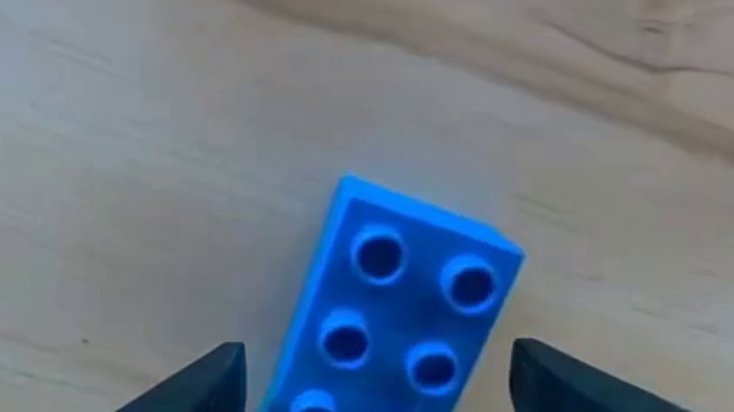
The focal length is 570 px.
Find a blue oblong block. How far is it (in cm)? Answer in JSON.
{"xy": [415, 267], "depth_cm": 9.3}
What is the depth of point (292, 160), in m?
0.108
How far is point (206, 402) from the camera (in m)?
0.082
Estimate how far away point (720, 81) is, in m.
0.105
